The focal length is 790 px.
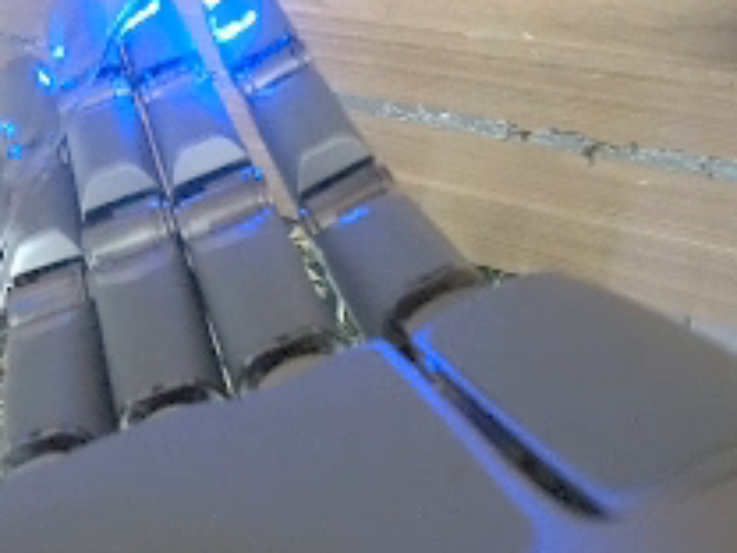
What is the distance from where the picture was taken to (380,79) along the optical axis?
0.29 m

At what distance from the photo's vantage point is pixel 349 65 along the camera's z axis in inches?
11.25

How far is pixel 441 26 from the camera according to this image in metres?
0.24

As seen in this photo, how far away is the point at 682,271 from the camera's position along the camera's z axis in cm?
44.5

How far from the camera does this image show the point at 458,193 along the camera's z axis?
0.41 m

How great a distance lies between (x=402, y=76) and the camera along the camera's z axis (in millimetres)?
285

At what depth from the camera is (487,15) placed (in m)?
0.23
